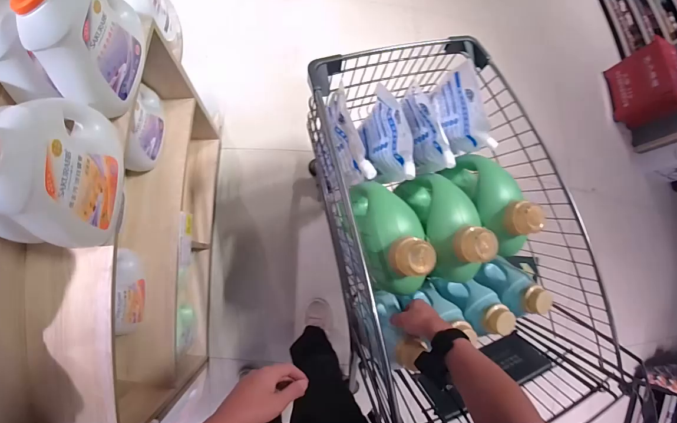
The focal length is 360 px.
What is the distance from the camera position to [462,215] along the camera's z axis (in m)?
0.619

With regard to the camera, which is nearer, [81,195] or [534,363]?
[81,195]

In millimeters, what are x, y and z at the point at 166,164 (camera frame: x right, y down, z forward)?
(-446, -135, 872)

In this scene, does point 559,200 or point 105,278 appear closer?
point 105,278

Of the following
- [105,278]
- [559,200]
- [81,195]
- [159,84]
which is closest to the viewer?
[81,195]

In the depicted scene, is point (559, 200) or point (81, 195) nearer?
point (81, 195)

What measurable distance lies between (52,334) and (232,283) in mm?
842

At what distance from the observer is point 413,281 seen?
59.3 centimetres

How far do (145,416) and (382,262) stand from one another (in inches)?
23.72

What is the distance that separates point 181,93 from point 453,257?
2.468 ft

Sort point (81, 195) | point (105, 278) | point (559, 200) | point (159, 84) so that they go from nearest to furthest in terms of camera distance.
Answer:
point (81, 195), point (105, 278), point (559, 200), point (159, 84)

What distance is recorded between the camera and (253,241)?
1.301m

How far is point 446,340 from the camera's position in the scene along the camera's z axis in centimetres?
49.2

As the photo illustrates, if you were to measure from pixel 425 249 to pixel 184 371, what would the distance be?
32.15 inches

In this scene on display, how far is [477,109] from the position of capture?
0.660 meters

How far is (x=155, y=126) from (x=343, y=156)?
1.530 ft

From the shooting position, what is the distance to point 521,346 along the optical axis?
0.684 metres

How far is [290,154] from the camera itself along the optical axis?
4.474 ft

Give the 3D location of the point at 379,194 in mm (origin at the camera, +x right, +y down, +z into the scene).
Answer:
(71, -29, 619)

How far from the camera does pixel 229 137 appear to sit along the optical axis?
52.61 inches

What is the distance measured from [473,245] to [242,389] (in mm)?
409

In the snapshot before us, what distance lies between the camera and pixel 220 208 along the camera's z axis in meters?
1.304

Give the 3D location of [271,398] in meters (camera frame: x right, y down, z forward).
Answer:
(-0.079, 0.225, 0.391)
